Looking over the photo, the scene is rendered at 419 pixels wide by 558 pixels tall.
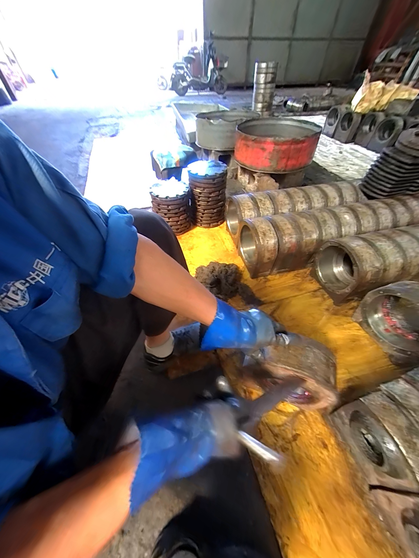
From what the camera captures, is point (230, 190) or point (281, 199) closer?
point (281, 199)

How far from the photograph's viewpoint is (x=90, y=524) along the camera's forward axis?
19.0cm

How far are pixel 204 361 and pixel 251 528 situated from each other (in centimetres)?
38.5

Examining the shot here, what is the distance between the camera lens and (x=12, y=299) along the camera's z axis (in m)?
0.19

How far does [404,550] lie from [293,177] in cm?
166.1

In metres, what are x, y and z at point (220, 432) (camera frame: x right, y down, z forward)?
(0.015, 0.203, 0.264)

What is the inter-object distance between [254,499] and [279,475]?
0.261 feet

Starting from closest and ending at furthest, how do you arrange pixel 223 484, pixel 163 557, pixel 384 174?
pixel 163 557
pixel 223 484
pixel 384 174

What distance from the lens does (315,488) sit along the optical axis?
0.48 m

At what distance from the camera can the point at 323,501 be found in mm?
469

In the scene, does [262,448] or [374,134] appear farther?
[374,134]

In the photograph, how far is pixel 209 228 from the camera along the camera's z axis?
124.1 centimetres

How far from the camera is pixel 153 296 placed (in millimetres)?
340

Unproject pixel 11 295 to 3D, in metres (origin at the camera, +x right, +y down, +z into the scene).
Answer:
(-0.186, 0.015, 0.187)

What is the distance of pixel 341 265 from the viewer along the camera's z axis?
86.4cm

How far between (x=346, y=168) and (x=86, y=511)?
2.36 metres

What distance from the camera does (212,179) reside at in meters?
1.03

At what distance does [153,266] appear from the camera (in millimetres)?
317

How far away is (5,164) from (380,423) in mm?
734

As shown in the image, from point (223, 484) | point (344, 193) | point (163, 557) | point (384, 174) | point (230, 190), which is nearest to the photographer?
point (163, 557)

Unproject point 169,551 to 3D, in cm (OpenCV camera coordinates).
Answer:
(-7.7, 52.2, 38.3)

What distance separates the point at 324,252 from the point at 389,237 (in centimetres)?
21.7

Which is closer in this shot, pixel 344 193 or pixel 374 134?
pixel 344 193
